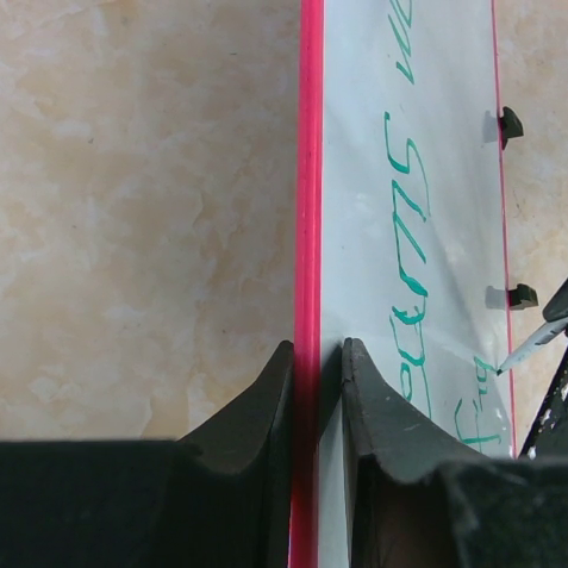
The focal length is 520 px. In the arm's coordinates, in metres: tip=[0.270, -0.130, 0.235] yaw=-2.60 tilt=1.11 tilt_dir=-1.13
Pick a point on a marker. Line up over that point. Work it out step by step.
Marker: at (551, 328)
Where the gripper would land: (320, 352)
Offset right in the image ~ 0.162 m
Offset up in the image ~ 0.029 m
Image right, in the arm's axes = (cos(yaw), sin(yaw)) = (cos(-2.60), sin(-2.60)) = (-0.857, -0.516)
Image up, in the arm's axes = (-sin(yaw), cos(yaw)) = (0.516, -0.857)
Move = offset right * image right + offset up * image up = 0.162 * (-0.857, -0.516) + 0.029 * (0.516, -0.857) = (-0.124, -0.108) m
Goal = tip + move = (0.270, -0.130) + (-0.124, -0.108) = (0.146, -0.238) m
Distance to move = sqrt((-0.124)**2 + (-0.108)**2) = 0.164 m
Lined up before moving (within 0.02 m)? 0.164 >= 0.02, so no
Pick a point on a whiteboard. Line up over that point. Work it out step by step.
Whiteboard: at (411, 294)
Where the gripper would land: (320, 352)
Offset right in the image ~ 0.045 m
Offset up in the image ~ 0.028 m
Image right, in the arm's axes = (cos(yaw), sin(yaw)) = (cos(-2.60), sin(-2.60)) = (-0.857, -0.516)
Image up, in the arm's axes = (-sin(yaw), cos(yaw)) = (0.516, -0.857)
Move = offset right * image right + offset up * image up = 0.045 * (-0.857, -0.516) + 0.028 * (0.516, -0.857) = (-0.024, -0.047) m
Goal = tip + move = (0.270, -0.130) + (-0.024, -0.047) = (0.246, -0.177) m
Distance to move = sqrt((-0.024)**2 + (-0.047)**2) = 0.053 m
Lined up before moving (within 0.02 m)? 0.053 >= 0.02, so no
